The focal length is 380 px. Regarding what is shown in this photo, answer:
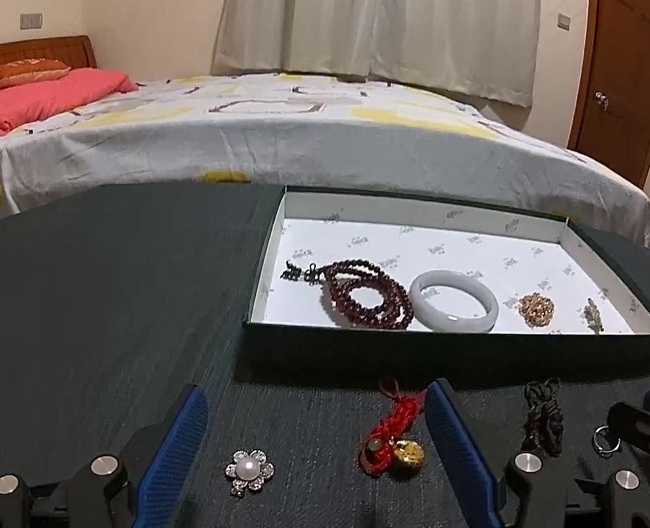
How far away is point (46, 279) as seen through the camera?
0.881ft

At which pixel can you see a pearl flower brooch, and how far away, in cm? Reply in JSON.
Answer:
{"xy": [250, 471], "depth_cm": 14.3}

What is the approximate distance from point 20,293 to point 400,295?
32.2 cm

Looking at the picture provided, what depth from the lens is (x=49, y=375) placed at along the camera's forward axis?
178 mm

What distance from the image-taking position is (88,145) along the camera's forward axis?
0.547m

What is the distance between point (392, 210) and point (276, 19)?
1724 millimetres

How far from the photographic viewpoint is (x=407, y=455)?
0.149 meters

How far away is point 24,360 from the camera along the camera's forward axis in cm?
18.4

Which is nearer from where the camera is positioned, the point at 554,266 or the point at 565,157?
the point at 554,266

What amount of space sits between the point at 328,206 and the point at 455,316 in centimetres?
18.3

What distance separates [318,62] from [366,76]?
25.3 centimetres

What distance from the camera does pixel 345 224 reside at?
1.226ft

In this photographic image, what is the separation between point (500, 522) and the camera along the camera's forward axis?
0.180 feet

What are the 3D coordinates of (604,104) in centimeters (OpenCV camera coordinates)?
(168.2, -100.5, 162.7)

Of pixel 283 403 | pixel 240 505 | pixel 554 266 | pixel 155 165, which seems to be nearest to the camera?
pixel 240 505

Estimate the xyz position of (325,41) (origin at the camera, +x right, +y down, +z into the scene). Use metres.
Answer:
(0.010, -1.110, 1.614)

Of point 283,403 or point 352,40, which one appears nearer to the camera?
point 283,403

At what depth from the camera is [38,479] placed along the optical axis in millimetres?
119
